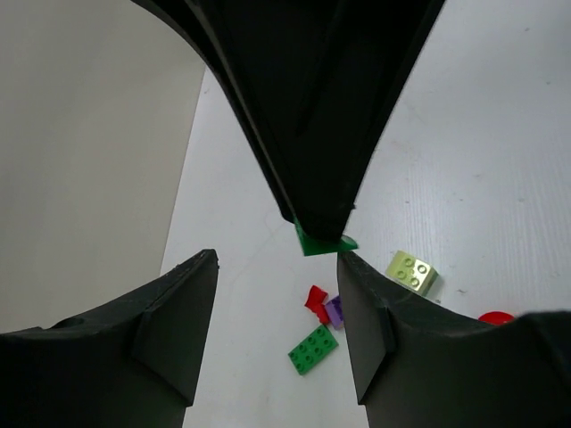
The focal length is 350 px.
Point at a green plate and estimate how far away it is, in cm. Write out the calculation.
Pixel: (313, 349)
Endpoints: (294, 366), (331, 333)
Apparent size = √((331 - 294)² + (366 - 333)²) = 50 px
True size ≈ 6.4 cm
Depth = focal length · true size / apparent size = 350 · 6.4 / 50 = 44.8 cm
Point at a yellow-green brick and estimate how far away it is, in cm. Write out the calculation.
Pixel: (412, 272)
Endpoints: (390, 261), (432, 284)
Apparent size = √((432 - 390)² + (284 - 261)²) = 48 px
True size ≈ 5.0 cm
Depth = focal length · true size / apparent size = 350 · 5.0 / 48 = 36.5 cm
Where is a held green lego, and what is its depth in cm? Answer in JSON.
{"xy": [323, 241], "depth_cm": 11.7}
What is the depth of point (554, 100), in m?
0.396
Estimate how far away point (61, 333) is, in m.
0.063
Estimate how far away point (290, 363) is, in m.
0.456
